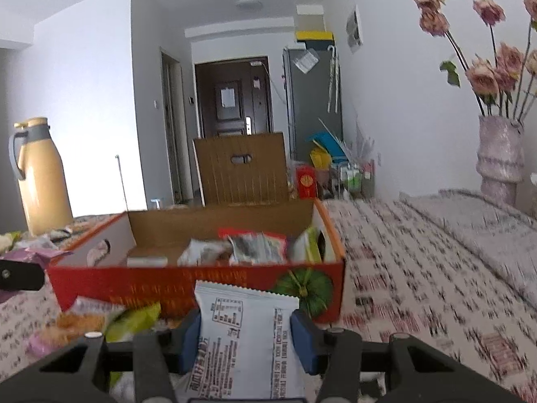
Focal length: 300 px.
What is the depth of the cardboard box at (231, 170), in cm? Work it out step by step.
Physical span ≈ 37.5 cm
Opposite edges: (198, 172), (286, 167)
Apparent span = √((286 − 198)² + (172 − 167)²) = 88 px
Depth = focal length × physical span / apparent span = 300 × 37.5 / 88 = 127.8 cm
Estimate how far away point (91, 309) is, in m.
0.278
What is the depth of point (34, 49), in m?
2.267
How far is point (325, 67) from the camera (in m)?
2.634
